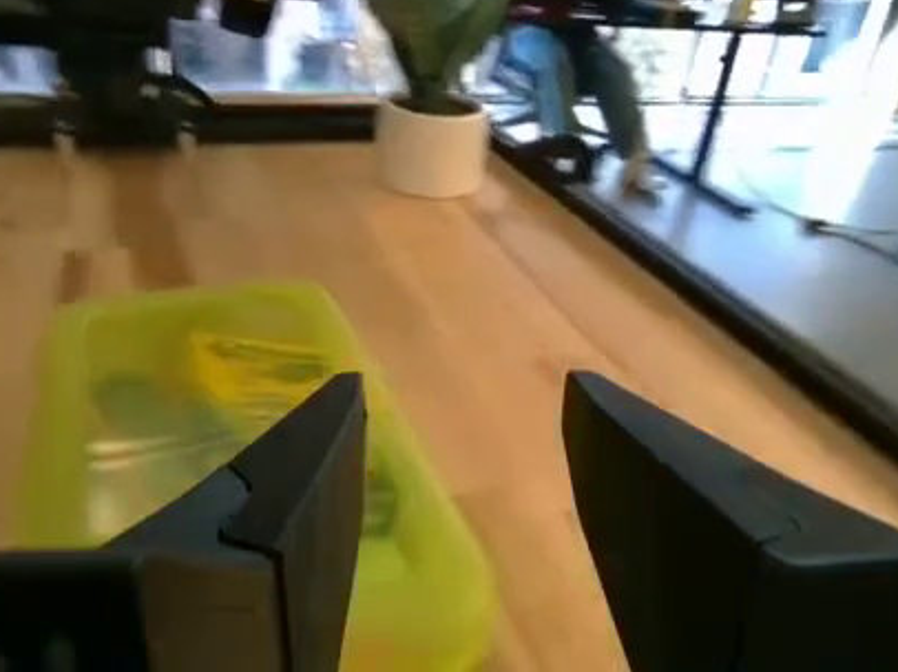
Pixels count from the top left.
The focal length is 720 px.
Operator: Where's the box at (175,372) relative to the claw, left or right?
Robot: Going by the photo, left.
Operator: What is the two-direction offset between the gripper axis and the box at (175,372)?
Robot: It's 4.8 inches left and 4.3 inches down in the gripper's frame.
